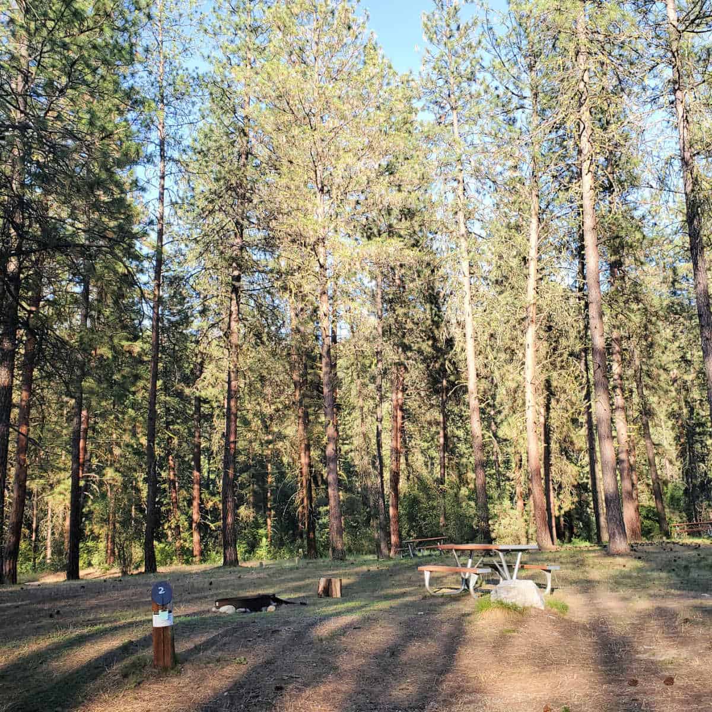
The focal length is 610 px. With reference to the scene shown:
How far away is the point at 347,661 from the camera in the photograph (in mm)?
6398

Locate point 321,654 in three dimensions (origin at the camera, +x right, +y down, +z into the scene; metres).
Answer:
(-0.37, 3.23, 6.59)

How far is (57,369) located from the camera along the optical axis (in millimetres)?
7469

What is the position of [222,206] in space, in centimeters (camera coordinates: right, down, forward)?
(-424, -476, 1938)

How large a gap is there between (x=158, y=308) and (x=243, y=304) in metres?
2.77

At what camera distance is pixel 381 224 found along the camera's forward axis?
2092cm

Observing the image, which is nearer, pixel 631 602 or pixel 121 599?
pixel 631 602

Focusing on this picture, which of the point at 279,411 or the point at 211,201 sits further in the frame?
the point at 279,411

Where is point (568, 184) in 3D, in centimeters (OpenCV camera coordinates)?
(590, -476, 1689)

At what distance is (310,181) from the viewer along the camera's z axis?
1823cm

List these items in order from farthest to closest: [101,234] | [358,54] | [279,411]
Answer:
[279,411]
[358,54]
[101,234]

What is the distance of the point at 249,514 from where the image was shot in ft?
111

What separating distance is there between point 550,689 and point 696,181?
34.3 feet

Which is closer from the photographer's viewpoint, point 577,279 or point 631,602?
point 631,602

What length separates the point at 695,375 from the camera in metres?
31.3

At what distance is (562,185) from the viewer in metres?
17.1

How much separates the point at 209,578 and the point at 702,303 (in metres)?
12.7

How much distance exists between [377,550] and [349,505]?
18.1ft

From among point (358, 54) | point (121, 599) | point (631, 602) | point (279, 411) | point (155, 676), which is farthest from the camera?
point (279, 411)

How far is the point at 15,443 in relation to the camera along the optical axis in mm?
19875

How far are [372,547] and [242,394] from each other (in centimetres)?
1254

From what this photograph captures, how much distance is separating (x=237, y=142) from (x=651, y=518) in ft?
110

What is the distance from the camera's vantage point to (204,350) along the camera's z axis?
20781 mm
